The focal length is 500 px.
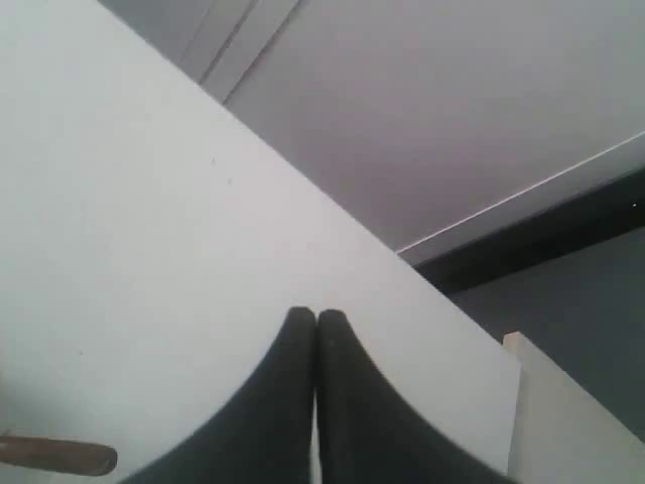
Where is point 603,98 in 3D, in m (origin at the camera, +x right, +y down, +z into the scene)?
(0.419, -0.181, 0.746)

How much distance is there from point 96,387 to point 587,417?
0.614 metres

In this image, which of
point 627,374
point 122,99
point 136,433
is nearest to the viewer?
point 136,433

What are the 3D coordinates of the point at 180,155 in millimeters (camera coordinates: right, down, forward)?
(-136, -62, 483)

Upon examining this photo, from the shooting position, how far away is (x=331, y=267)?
0.517 meters

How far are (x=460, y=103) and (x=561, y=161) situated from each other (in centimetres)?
20.3

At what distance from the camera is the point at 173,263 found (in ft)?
1.395

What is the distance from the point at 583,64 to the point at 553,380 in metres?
0.454

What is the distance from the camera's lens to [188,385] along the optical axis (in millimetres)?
384

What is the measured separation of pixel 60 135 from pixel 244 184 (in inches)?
6.61

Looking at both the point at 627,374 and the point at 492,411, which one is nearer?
the point at 492,411

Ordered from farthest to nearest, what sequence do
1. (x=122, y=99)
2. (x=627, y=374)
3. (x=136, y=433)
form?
(x=627, y=374), (x=122, y=99), (x=136, y=433)

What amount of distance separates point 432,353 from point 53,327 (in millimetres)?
367

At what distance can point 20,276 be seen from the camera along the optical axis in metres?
0.357

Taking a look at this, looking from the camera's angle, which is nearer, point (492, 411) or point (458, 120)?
point (492, 411)

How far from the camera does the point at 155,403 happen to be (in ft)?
1.199

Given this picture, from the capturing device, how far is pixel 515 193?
92.4 centimetres

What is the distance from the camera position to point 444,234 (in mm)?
1052

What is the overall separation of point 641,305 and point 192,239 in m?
0.702

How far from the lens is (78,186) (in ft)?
1.353

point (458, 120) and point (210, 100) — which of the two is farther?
point (458, 120)

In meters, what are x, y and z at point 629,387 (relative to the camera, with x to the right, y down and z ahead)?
(0.464, 0.253, 0.756)

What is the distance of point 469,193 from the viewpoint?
0.957 m
